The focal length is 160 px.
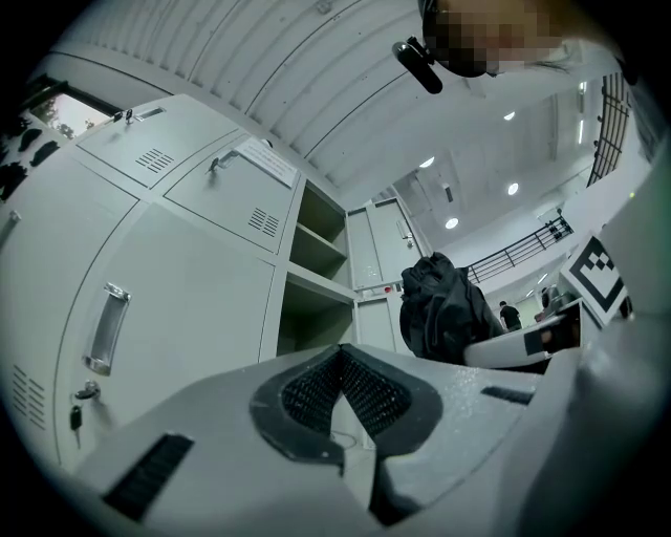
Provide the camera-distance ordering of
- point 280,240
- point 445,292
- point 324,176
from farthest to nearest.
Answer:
point 324,176
point 280,240
point 445,292

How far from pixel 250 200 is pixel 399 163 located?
5.098ft

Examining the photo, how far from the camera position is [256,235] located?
32.3 centimetres

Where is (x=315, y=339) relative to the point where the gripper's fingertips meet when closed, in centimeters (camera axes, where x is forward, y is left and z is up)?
(51.5, 9.9, -24.7)

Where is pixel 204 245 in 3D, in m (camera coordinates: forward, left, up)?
(0.228, 0.230, 0.038)

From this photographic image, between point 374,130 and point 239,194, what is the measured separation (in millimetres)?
1555

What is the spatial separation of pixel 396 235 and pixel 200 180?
2.046 feet

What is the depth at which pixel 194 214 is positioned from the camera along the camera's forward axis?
0.227 metres

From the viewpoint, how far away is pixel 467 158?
2.890 meters

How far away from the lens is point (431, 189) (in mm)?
3801

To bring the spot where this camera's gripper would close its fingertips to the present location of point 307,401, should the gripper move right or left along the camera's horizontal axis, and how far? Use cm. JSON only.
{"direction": "left", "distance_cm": 2.2}

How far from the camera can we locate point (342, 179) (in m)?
1.657

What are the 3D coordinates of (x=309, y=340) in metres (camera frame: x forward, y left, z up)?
(0.643, 0.117, -0.315)

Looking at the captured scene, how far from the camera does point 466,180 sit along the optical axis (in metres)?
3.391

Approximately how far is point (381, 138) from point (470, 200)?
4605 millimetres

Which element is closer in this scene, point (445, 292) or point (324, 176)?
point (445, 292)

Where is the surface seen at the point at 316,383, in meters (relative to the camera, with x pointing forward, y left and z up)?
(0.073, 0.011, -0.062)

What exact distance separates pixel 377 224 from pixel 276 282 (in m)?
0.493

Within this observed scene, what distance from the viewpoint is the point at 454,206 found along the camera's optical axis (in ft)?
13.536

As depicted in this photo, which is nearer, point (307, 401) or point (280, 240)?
point (307, 401)

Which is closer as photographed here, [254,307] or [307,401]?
[307,401]

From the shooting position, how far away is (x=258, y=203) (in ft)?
1.179

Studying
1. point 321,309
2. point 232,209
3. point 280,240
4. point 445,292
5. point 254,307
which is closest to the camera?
point 445,292

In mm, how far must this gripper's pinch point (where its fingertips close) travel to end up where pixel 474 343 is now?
129

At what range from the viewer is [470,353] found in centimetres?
11.5

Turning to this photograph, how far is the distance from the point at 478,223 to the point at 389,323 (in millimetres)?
6671

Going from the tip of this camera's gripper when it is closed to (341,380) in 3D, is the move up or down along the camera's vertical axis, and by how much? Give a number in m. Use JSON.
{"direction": "down", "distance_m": 0.025}
